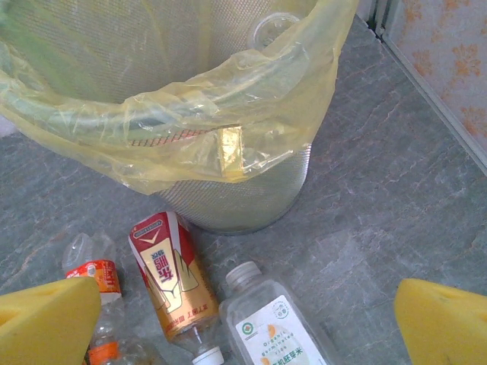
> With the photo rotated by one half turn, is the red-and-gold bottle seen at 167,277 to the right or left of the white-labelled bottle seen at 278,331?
Right
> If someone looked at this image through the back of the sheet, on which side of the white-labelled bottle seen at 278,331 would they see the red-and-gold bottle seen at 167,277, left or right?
Right
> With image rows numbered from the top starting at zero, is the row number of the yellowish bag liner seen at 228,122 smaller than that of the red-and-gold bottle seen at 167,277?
Yes
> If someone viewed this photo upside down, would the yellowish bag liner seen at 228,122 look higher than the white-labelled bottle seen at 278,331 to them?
No
